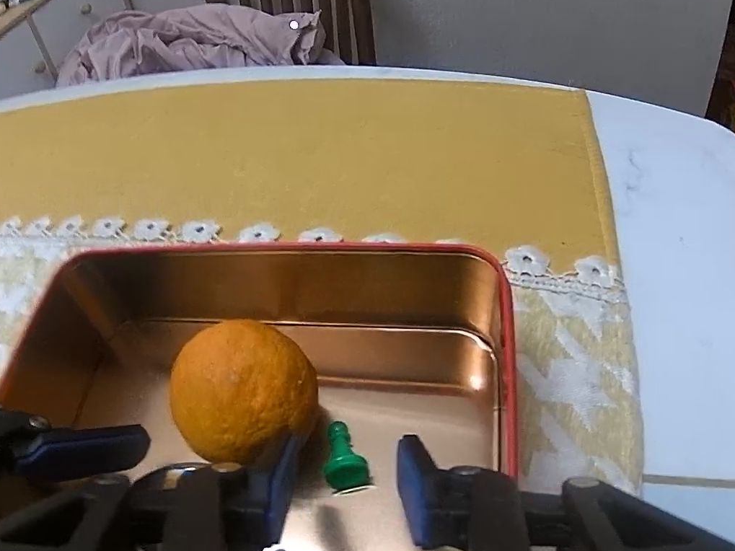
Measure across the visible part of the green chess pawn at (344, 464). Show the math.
Actual size ~ 2.7 cm
Opposite edges: (331, 422), (353, 492)
Size in the image = sqrt((353 - 331)**2 + (492 - 422)**2) = 73 px
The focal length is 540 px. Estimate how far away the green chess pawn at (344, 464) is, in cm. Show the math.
Depth = focal length * actual size / size in the image = 540 * 2.7 / 73 = 20.0 cm
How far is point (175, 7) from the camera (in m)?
1.007
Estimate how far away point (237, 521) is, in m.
0.091
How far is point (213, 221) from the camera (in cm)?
29.6
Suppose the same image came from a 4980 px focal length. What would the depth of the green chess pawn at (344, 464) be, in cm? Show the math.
Depth = focal length * actual size / size in the image = 4980 * 2.7 / 73 = 184.2 cm
